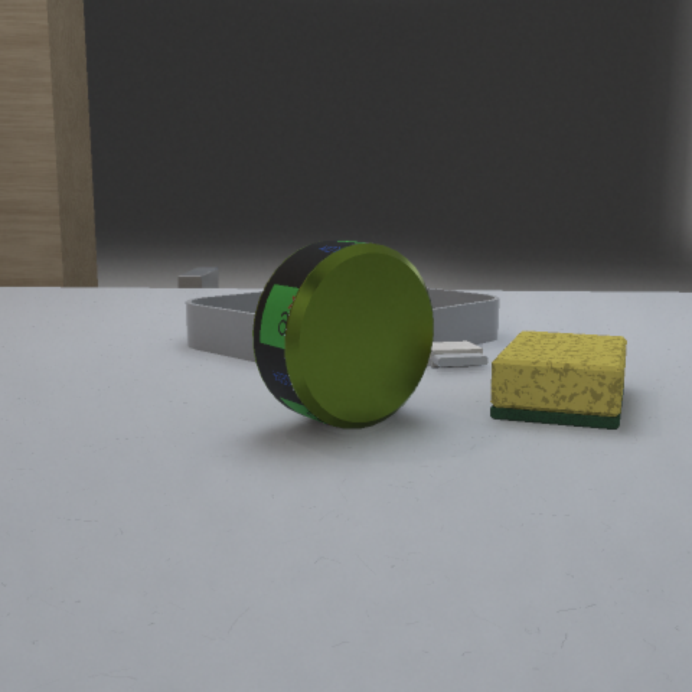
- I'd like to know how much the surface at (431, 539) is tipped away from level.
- about 0 degrees
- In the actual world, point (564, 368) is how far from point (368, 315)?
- about 96 millimetres
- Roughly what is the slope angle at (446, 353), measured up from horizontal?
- about 12 degrees
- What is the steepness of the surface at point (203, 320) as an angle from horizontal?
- about 90 degrees
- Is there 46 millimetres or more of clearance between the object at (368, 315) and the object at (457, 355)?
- yes
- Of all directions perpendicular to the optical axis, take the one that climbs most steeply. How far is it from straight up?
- about 10 degrees
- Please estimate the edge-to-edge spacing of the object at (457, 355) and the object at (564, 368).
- about 33 millimetres
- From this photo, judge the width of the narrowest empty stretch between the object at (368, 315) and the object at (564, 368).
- about 30 millimetres
